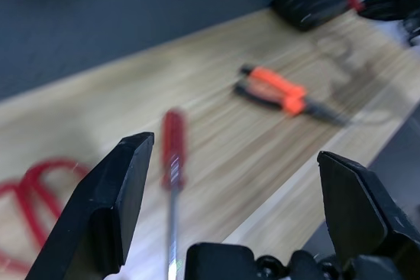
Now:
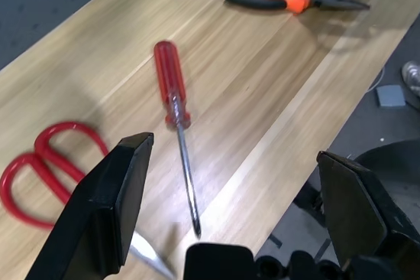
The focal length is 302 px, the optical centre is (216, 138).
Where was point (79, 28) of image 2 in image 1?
[98, 81]
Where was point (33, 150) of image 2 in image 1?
[20, 180]
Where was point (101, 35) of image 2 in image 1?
[118, 92]
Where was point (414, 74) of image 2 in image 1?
hidden
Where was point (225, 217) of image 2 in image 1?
out of view
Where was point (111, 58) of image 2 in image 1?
[122, 113]
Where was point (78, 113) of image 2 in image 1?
[76, 155]
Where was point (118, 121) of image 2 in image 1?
hidden
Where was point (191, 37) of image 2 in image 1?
[198, 112]
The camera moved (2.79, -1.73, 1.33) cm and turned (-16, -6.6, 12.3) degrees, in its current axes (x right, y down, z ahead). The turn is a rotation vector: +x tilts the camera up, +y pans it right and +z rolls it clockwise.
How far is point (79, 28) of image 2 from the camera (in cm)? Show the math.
Same point in image 1: (98, 81)
Lens distortion: small
Corrected for the turn = (98, 81) rotated by (16, 6.6, -12.3) degrees = (110, 17)
Shift in x = 110 - 79 = 31 px
Pixels from centre = 110 - 216 = -106 px
Depth = (focal length · move right - pixels from centre · move ahead) / shift = (302 · 2.79 - (-106) · 1.33) / 31 = (842.58 - (-140.98)) / 31 = 983.56 / 31 = 31.7 cm
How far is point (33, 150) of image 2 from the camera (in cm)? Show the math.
Same point in image 1: (20, 180)
Lens distortion: small
Corrected for the turn = (20, 180) rotated by (16, 6.6, -12.3) degrees = (72, 130)
Shift in x = 72 - 33 = 39 px
Pixels from centre = 72 - 216 = -144 px
Depth = (focal length · move right - pixels from centre · move ahead) / shift = (302 · 2.79 - (-144) · 1.33) / 39 = (842.58 - (-191.52)) / 39 = 1034.1 / 39 = 26.5 cm
